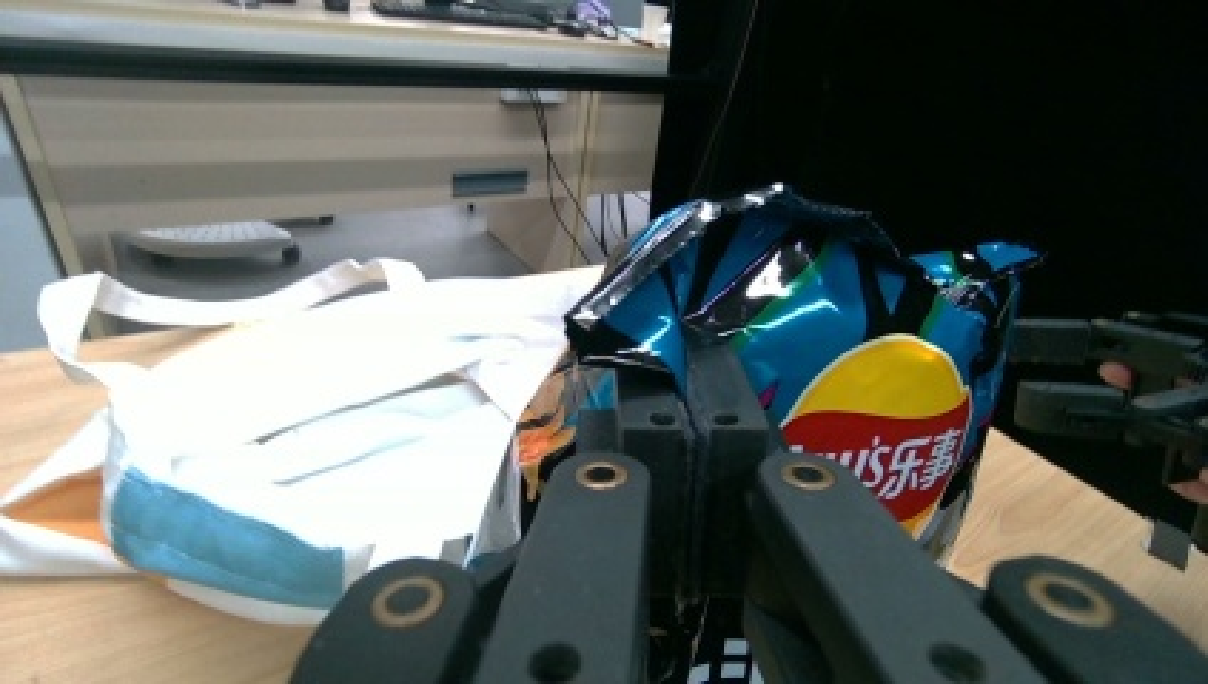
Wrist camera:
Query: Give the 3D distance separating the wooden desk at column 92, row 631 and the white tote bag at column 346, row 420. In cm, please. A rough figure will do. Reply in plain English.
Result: Roughly 16 cm in a straight line.
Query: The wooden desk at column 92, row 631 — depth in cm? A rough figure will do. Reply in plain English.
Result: It's about 29 cm away.
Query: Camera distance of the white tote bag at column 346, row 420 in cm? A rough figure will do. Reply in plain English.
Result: About 39 cm.
